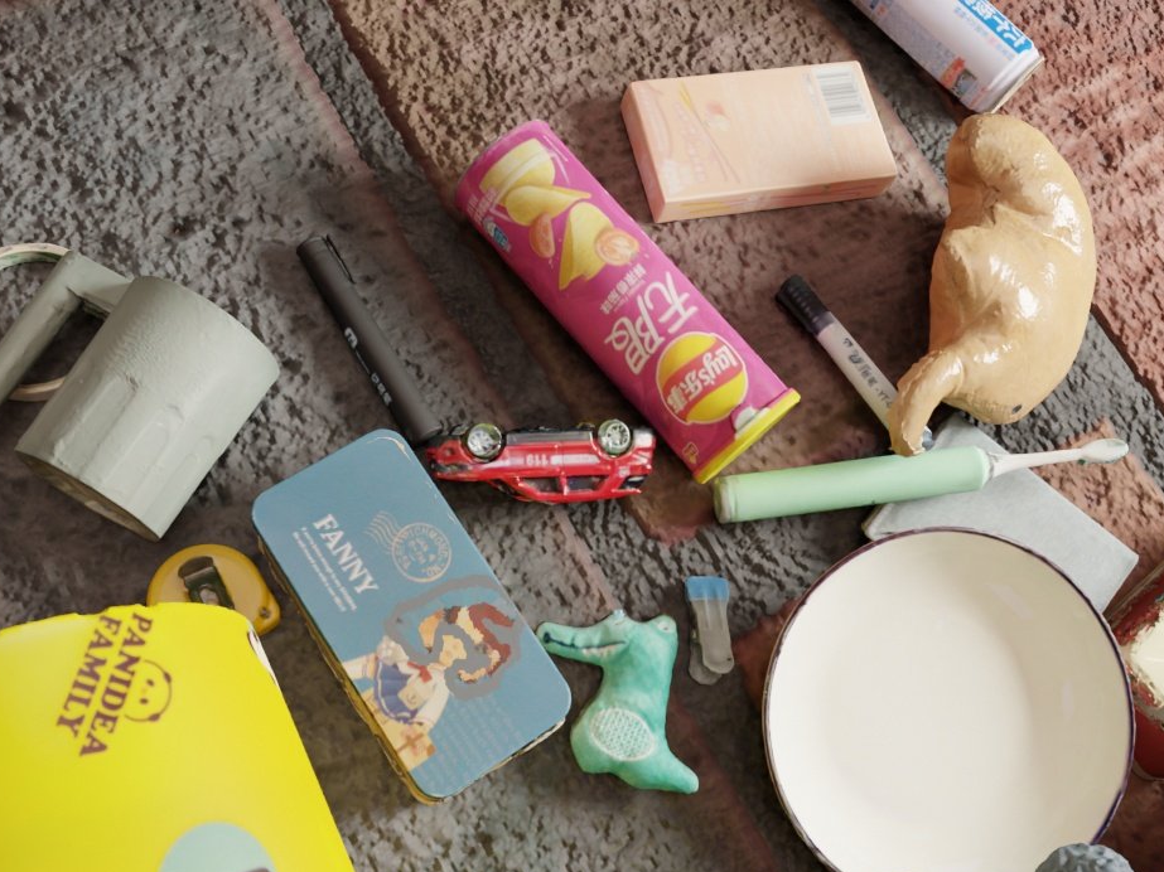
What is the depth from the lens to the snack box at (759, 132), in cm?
71.1
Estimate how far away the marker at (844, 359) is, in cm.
66.6
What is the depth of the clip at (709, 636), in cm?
61.2
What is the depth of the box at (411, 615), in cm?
56.5
